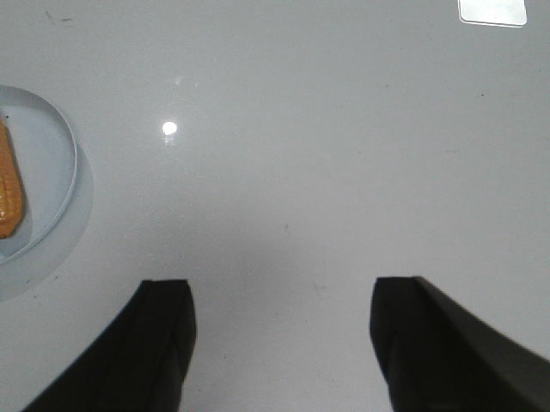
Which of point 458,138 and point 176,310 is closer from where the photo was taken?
point 176,310

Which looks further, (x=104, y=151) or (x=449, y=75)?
(x=449, y=75)

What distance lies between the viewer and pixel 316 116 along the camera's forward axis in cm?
42.4

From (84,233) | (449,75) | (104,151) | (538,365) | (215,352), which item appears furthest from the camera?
(449,75)

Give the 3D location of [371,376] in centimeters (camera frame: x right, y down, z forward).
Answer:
(7.9, 14.3, 33.9)

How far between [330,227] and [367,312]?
79 mm

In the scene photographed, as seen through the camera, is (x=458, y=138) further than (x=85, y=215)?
Yes

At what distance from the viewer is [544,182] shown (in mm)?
405

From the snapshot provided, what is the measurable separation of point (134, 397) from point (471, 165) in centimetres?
40.5

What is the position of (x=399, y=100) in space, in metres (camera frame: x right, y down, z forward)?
(0.130, -0.097, 0.434)

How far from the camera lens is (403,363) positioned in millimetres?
89

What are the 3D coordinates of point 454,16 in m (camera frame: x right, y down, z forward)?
(0.203, -0.200, 0.477)

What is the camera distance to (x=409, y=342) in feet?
0.294

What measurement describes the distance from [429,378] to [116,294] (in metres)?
0.322

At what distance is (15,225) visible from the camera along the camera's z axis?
359 millimetres

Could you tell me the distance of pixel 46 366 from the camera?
33.5 cm

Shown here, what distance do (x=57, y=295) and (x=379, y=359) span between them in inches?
12.79

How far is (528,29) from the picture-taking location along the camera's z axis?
47.3cm

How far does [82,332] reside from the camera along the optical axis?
0.344m

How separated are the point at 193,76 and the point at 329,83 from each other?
0.460ft

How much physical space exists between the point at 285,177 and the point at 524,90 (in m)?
0.269

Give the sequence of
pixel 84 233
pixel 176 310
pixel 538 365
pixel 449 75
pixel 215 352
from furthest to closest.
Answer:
pixel 449 75, pixel 84 233, pixel 215 352, pixel 176 310, pixel 538 365

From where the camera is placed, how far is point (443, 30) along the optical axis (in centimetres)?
46.9
